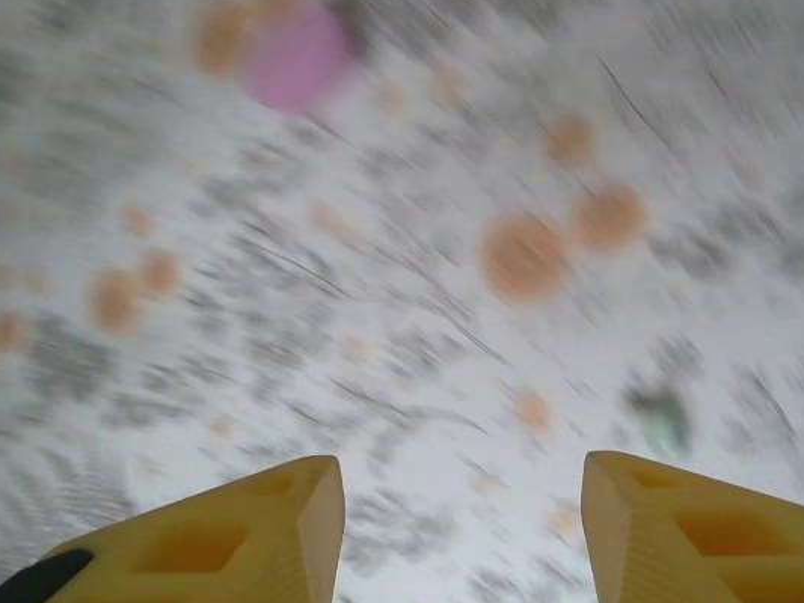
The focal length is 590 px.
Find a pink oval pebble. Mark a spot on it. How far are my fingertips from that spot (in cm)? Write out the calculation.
Where the fingertips would meet: at (462, 480), depth ≈ 9.3 cm
Pink oval pebble: at (305, 56), depth ≈ 28.2 cm
Ahead = object depth - fingertip depth = 28.2 - 9.3 = 18.9 cm
Right of the fingertips ≈ -7.3 cm
Down from the fingertips ≈ -13.1 cm
Distance = √(ahead² + right² + down²) = √(18.9² + (-7.3)² + (-13.1)²) = 24.1 cm
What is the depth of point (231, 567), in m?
0.060
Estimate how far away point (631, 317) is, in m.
0.242
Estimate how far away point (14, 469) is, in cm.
38.8
